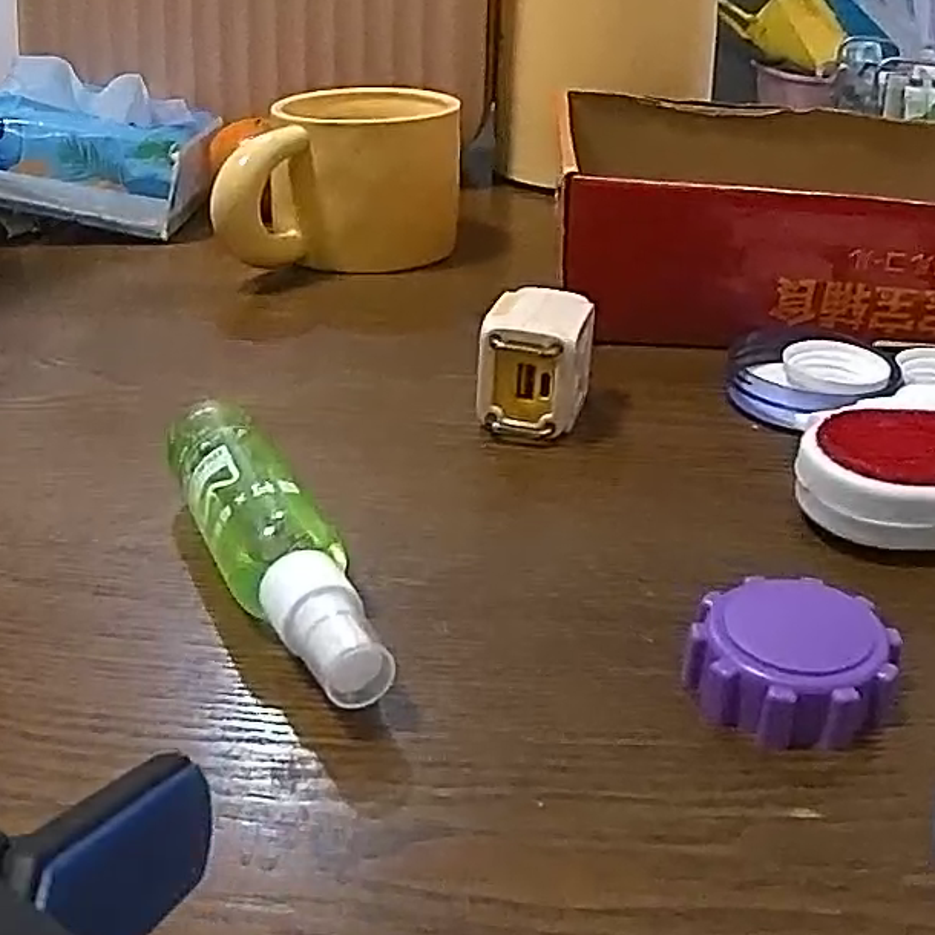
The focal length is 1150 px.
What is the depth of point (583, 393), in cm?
40.7
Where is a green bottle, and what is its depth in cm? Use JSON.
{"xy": [272, 543], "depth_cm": 28.0}
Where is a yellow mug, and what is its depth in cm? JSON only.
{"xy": [356, 177], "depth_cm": 51.7}
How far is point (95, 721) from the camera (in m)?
0.255
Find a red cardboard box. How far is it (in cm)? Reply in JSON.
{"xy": [715, 224], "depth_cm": 44.7}
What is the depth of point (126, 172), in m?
0.556
